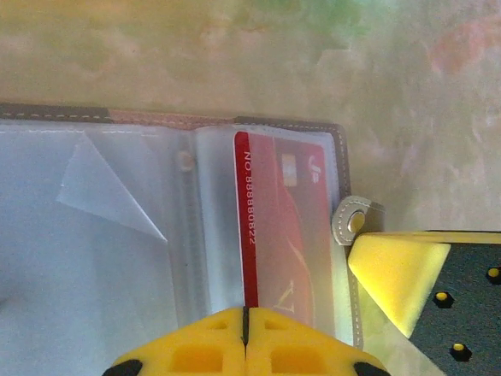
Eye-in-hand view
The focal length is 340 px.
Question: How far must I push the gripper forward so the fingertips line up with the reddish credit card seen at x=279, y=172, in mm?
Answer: 39

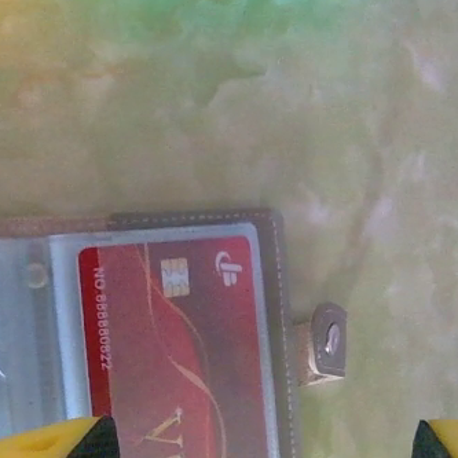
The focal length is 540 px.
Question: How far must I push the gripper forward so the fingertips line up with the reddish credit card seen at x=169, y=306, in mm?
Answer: 58

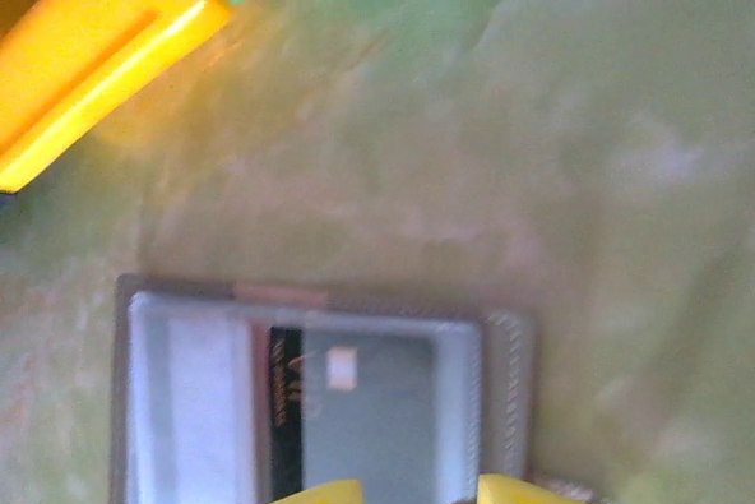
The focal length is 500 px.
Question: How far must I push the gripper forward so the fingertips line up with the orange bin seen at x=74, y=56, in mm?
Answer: 85

